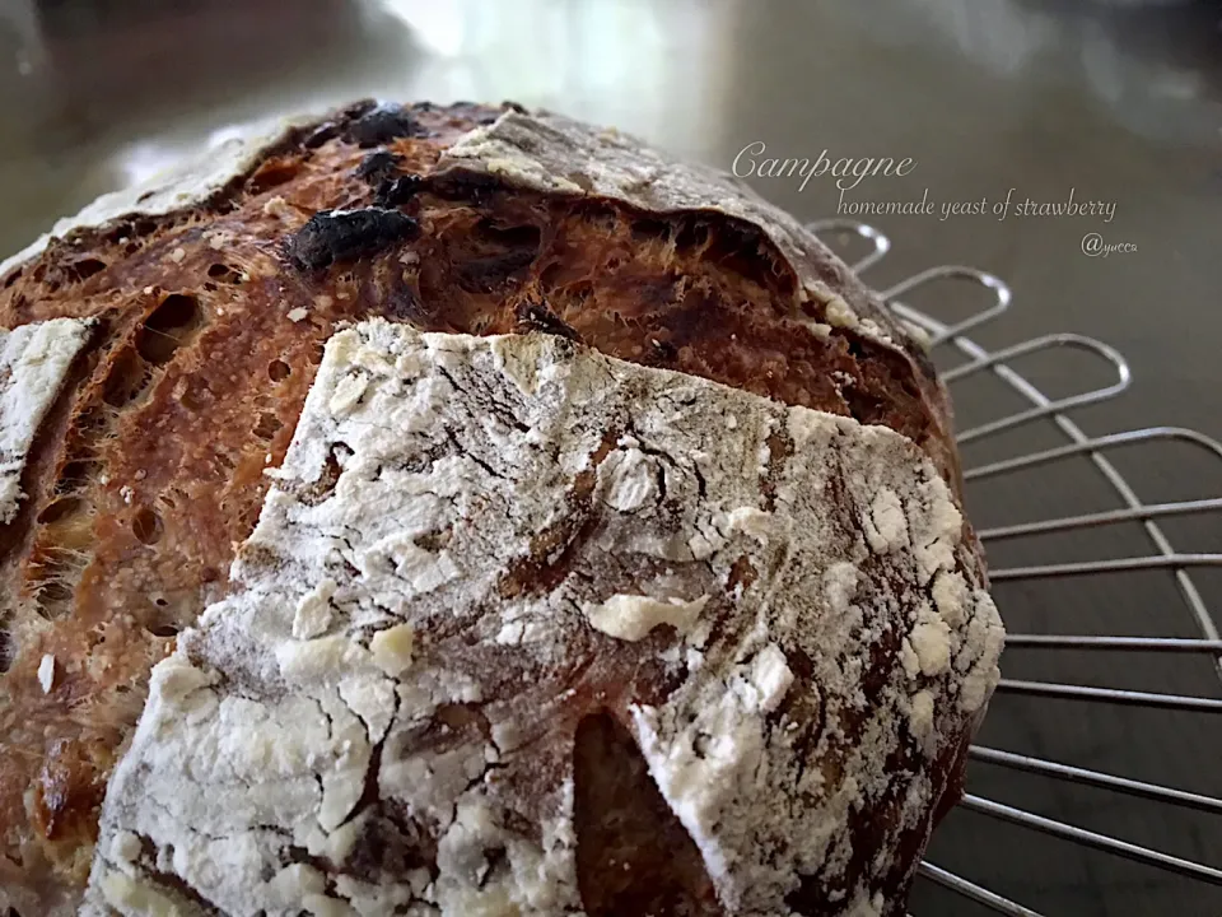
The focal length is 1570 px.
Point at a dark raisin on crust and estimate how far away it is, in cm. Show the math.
Location: (348, 236)
Opposite edges: (287, 250), (415, 220)
Size in the image = sqrt((415 - 287)**2 + (250 - 220)**2) = 131 px
Physical size ~ 1.7 cm
Depth = focal length * physical size / size in the image = 1570 * 1.7 / 131 = 20.4 cm
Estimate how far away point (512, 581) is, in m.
0.177
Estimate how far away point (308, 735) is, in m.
0.170
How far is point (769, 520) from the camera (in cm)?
18.4
